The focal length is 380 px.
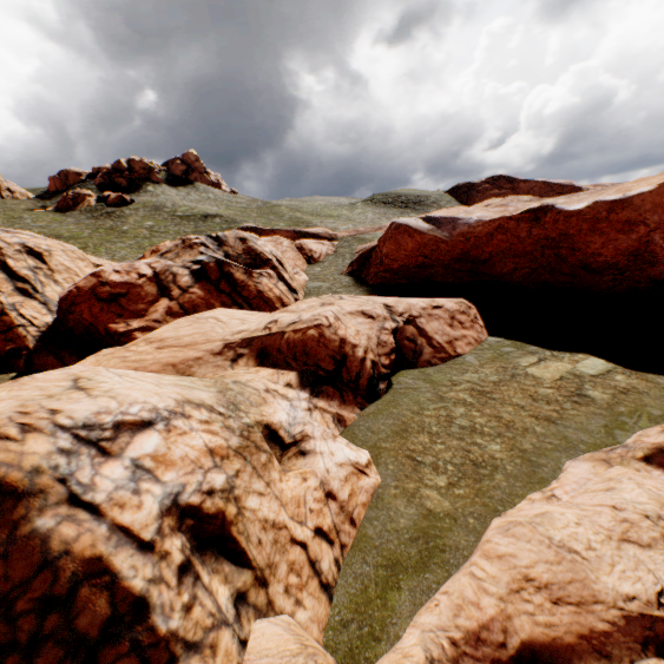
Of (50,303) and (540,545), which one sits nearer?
(540,545)

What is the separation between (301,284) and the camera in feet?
111

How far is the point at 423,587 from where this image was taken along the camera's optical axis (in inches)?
386

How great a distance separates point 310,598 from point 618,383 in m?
17.6

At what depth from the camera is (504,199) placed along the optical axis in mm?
37557

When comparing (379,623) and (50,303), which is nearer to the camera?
(379,623)

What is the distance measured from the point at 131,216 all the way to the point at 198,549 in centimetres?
6290

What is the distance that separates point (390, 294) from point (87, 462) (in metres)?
27.0

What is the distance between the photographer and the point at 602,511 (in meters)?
9.27

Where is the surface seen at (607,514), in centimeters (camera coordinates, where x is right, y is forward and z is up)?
(693, 914, -458)

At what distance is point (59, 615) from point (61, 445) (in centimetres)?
257

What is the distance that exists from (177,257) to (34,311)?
29.0ft

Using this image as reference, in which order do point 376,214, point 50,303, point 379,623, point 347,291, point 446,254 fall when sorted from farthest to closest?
point 376,214 → point 347,291 → point 446,254 → point 50,303 → point 379,623

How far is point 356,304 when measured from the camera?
2152 centimetres

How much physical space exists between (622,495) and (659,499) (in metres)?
1.00

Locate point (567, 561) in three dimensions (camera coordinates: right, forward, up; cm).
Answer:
(518, 800, -504)

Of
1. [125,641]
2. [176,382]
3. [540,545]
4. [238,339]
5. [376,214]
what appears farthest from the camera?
[376,214]

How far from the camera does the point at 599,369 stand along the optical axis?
19311mm

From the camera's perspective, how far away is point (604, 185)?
66.3 metres

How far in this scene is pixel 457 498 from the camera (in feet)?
40.4

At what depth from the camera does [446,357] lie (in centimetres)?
2123

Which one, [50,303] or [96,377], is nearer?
[96,377]

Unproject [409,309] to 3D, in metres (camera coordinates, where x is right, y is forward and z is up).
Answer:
(4.63, 22.22, 1.31)
